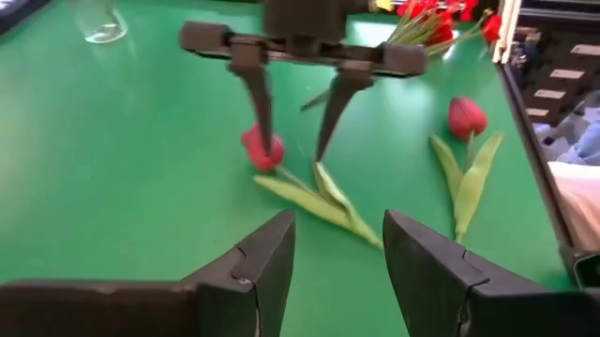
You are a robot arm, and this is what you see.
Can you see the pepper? no
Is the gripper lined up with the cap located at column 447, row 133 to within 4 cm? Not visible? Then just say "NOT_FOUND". NOT_FOUND
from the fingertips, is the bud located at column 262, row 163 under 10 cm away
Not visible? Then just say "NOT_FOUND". no
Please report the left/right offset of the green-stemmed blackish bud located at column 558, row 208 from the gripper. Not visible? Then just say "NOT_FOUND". NOT_FOUND
